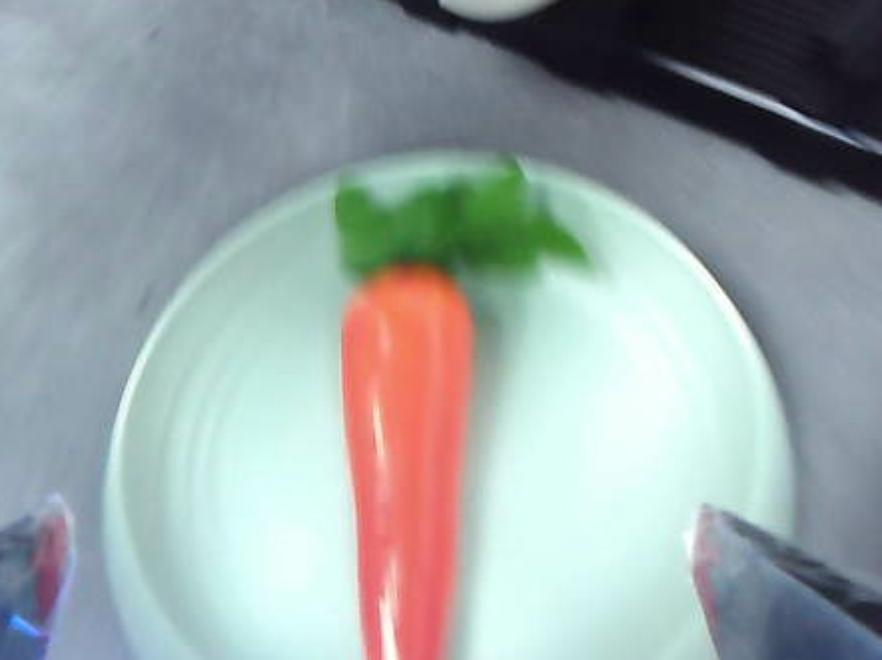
the green plate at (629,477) L/R of the jaws - right
the carrot distance (gripper tips) - 13.0 cm
the green plate forward separation from the gripper tips along the tool axis - 12.9 cm
